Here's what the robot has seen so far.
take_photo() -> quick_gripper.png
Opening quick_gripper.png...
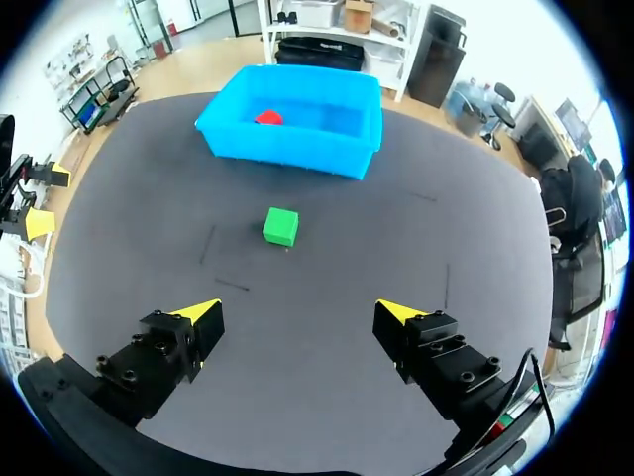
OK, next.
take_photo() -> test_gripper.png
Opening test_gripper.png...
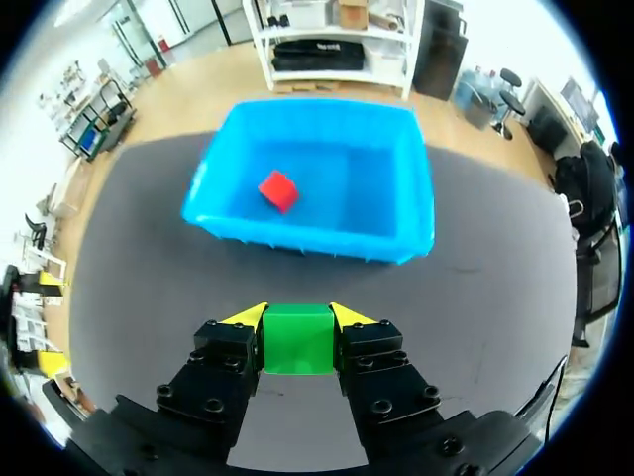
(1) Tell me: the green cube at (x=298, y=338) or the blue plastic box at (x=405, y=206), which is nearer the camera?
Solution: The green cube.
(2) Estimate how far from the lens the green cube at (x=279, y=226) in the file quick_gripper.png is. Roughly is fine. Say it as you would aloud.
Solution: Eight inches.
